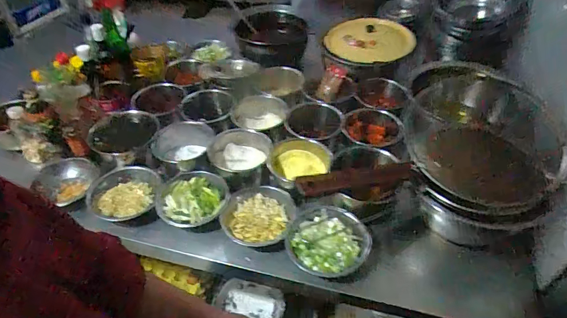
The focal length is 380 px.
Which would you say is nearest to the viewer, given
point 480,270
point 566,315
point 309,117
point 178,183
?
point 566,315

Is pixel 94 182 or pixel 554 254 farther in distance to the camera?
pixel 94 182

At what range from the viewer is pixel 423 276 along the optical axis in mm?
810

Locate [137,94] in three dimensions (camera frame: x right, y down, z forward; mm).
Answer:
(-462, -204, 1195)

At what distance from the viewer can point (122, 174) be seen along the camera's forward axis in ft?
3.26

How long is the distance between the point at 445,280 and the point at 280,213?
1.247 ft

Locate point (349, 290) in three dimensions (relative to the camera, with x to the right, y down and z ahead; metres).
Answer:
(0.132, 0.266, 0.760)

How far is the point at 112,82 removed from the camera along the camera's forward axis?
46.36 inches

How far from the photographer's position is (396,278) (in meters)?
0.83

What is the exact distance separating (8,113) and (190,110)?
0.48 meters

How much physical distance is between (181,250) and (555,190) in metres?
0.76

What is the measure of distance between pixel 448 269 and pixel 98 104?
3.238ft

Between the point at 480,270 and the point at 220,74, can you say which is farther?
the point at 220,74

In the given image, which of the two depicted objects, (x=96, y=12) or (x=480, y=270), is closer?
(x=480, y=270)

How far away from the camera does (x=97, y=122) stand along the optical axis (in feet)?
3.40

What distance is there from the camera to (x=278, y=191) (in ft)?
2.98

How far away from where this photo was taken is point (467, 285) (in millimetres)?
774

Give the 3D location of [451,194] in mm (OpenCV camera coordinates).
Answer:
(339, 71, 759)

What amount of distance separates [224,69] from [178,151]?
285 mm

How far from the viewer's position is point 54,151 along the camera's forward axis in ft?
3.33

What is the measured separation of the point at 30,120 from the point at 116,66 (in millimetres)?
302

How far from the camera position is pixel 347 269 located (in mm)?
759

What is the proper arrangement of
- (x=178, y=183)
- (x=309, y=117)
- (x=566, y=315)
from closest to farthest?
(x=566, y=315) → (x=178, y=183) → (x=309, y=117)
